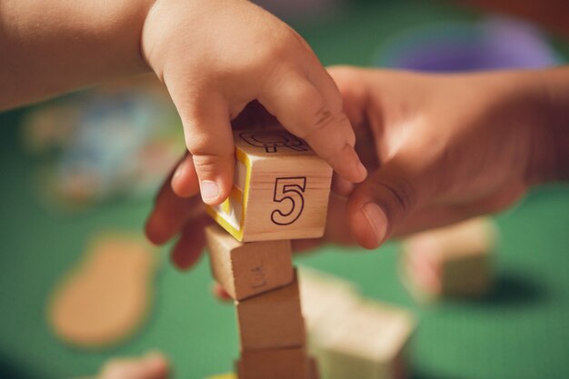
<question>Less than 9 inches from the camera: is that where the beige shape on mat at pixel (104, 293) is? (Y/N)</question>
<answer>N</answer>
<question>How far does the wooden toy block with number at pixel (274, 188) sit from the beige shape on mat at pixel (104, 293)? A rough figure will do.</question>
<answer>Roughly 7 inches</answer>
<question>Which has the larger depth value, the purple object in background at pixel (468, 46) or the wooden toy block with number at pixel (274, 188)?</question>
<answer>The purple object in background</answer>
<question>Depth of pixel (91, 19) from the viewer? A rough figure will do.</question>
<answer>Roughly 12 inches</answer>
